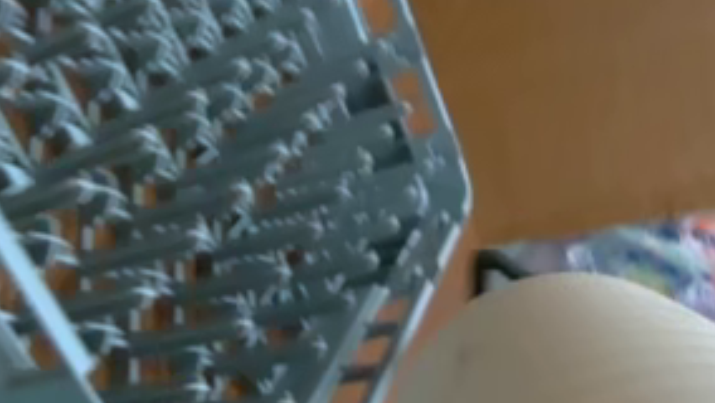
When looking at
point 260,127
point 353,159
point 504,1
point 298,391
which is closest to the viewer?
point 298,391

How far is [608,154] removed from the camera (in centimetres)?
97.9

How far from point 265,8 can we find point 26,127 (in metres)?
0.269

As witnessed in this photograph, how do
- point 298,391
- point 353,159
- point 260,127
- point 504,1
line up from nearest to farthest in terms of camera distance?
1. point 298,391
2. point 260,127
3. point 353,159
4. point 504,1

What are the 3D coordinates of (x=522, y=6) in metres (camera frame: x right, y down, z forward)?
(0.182, -0.213, 0.937)

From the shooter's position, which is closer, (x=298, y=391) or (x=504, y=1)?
(x=298, y=391)

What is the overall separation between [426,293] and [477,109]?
43.5 cm

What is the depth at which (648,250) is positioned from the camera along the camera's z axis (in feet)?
3.405

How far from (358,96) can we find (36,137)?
0.357 metres

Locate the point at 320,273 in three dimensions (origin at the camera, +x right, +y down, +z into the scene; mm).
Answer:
(-28, 55, 615)

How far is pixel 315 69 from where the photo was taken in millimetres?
670

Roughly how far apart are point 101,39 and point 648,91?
0.658 m

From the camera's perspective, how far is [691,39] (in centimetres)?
90.7

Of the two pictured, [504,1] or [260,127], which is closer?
[260,127]

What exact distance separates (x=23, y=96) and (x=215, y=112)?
0.167m

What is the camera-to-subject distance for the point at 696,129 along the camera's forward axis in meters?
0.943

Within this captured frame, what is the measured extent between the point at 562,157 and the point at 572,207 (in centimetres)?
6.8

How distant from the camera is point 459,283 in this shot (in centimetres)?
95.3

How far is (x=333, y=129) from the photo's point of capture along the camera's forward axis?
0.681 meters

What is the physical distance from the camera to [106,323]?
44.6 centimetres

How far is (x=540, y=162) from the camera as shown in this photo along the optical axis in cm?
100.4

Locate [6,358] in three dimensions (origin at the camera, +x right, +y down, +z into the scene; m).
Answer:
(-0.136, 0.061, 0.312)
